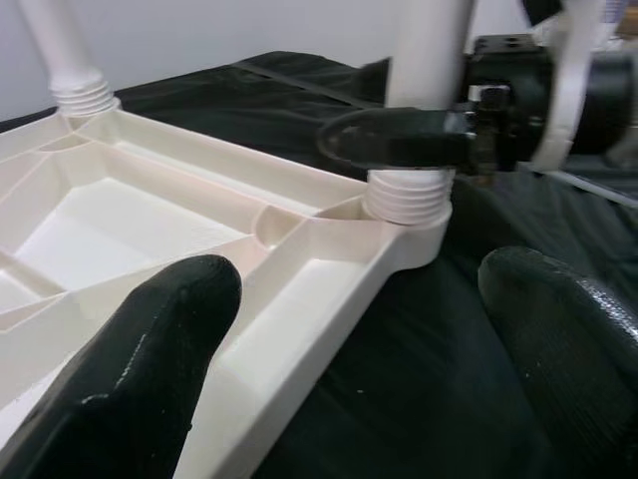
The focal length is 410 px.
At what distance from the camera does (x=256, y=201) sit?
26.5 centimetres

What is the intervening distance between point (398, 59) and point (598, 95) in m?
0.088

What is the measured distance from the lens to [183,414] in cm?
7.0

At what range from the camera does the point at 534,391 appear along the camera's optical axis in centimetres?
7.7

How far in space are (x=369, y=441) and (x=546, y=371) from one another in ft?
0.450

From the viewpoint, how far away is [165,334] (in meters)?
0.066

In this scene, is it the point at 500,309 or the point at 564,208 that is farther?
the point at 564,208

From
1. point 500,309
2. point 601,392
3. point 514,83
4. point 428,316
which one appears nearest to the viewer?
point 601,392

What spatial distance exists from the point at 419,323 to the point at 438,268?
4.9 centimetres

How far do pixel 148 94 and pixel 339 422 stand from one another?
521 mm

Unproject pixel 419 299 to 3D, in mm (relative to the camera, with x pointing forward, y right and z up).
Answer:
(254, 61, -39)

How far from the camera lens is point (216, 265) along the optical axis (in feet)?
0.296

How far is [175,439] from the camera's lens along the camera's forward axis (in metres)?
0.068

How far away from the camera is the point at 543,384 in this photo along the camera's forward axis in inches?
2.92

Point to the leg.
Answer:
(423, 90)

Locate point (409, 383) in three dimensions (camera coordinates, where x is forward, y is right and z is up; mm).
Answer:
(213, 46, -77)

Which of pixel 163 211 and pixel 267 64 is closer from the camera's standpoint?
pixel 163 211

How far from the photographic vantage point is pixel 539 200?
34.2cm
